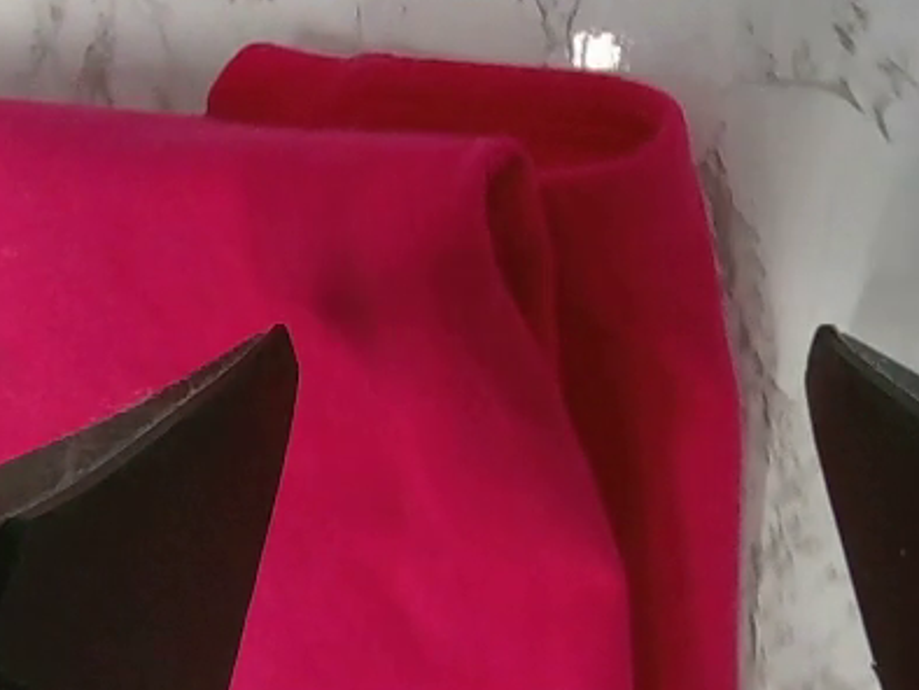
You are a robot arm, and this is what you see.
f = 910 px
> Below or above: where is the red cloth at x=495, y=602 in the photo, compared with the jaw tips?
In the photo, the red cloth at x=495, y=602 is below the jaw tips.
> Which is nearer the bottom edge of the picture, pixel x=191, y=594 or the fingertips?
Pixel x=191, y=594 is closer to the bottom edge than the fingertips.
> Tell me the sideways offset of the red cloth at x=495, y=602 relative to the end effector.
For the red cloth: 1.0 centimetres to the left.
